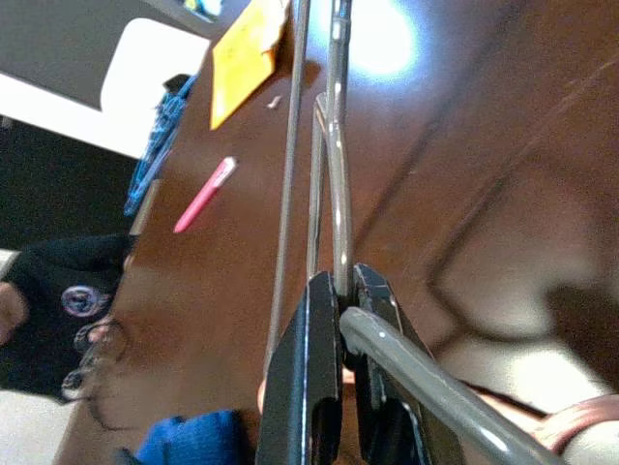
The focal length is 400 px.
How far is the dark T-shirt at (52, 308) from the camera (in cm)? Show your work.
Physical span ≈ 38.4 cm
Edges: (28, 392), (73, 239)
Span in pixels = √((73 − 28)² + (392 − 239)²) = 159 px
Depth = focal length × physical span ÷ span in pixels = 400 × 38.4 ÷ 159 = 96.6 cm
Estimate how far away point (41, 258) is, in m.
0.97
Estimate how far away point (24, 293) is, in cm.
95.6
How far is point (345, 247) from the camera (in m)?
0.09
